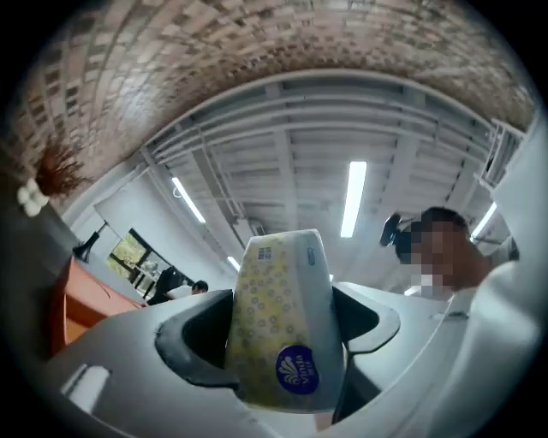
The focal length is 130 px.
Input: Straight-line distance, the spot at pixel (x=237, y=162) to the spot at pixel (x=301, y=153)?
A. 3.7 feet
B. 2.4 feet
Output: A
Input: Estimate depth: the spot at pixel (x=301, y=153).
A. 3.2 feet
B. 5.9 feet
Output: B
Input: Distance of the spot at pixel (x=155, y=214) relative to the spot at pixel (x=250, y=211)?
A. 8.4 feet
B. 4.1 feet
C. 2.0 feet
Output: A
Input: How long would a straight line from the spot at pixel (x=235, y=195) to the spot at pixel (x=271, y=215) be?
A. 2.9 feet
B. 1.3 feet
C. 0.6 feet
D. 0.3 feet
Output: A
Input: Depth to the spot at pixel (x=250, y=211), please.
A. 15.2 feet
B. 9.5 feet
Output: B
Input: Find the distance between the spot at pixel (x=271, y=215) and the camera.
A. 17.5 feet
B. 9.2 feet
C. 33.4 feet
D. 63.6 feet
Output: B
Input: Of the spot at pixel (x=235, y=195) and the spot at pixel (x=379, y=169), which sits deeper in the scene?
A. the spot at pixel (x=379, y=169)
B. the spot at pixel (x=235, y=195)
Output: B
